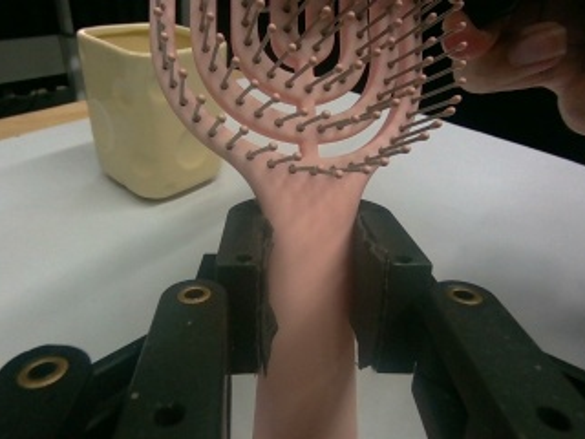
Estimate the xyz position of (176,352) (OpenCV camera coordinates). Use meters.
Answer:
(-0.017, 0.020, 0.058)

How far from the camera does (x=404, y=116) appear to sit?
9.0cm

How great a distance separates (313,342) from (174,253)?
7.52 inches

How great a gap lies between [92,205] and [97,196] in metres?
0.012

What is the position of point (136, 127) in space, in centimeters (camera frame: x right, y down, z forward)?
(-10.5, -6.2, 25.9)

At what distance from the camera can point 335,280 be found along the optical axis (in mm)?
88

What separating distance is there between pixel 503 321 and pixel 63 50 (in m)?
1.902

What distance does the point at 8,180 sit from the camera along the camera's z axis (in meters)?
0.297

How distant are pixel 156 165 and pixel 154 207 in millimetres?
35

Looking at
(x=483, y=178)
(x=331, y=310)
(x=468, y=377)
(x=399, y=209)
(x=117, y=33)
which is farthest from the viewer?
(x=483, y=178)

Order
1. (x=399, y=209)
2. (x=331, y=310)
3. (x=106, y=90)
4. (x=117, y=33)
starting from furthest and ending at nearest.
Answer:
1. (x=399, y=209)
2. (x=117, y=33)
3. (x=106, y=90)
4. (x=331, y=310)

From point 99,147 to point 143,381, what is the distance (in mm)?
286

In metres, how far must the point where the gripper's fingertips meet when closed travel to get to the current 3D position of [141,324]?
0.134

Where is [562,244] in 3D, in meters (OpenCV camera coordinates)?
(0.212, 0.019, 0.324)

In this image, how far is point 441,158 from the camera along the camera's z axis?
1.398ft

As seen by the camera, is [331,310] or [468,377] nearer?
[468,377]

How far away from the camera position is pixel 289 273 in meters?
0.089

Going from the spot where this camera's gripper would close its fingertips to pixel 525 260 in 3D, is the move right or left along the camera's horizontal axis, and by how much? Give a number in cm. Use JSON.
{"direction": "right", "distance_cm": 16.7}

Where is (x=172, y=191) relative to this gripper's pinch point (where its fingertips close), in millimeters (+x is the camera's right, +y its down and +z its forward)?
(-94, -29, 182)

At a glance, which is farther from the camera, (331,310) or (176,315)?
(331,310)

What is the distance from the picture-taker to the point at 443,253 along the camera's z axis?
29.4 cm

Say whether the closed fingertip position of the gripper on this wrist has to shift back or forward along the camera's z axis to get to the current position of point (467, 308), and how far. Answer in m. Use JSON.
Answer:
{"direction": "back", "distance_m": 0.044}

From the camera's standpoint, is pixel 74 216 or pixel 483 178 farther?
pixel 483 178

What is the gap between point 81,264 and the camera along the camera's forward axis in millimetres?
237

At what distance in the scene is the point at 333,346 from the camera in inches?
3.30

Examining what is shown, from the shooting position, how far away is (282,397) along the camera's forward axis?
3.21 inches
